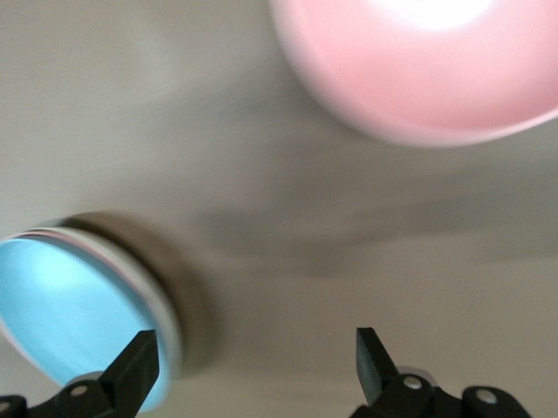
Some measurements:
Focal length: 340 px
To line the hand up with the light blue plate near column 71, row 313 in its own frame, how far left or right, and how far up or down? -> left: 7.6 in and down: 2.4 in
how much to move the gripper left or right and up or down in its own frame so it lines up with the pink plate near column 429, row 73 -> right: 3.3 in and up: 4.9 in
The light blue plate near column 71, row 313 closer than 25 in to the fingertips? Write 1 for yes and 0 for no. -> 1
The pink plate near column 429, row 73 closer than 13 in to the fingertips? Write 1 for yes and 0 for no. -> 1
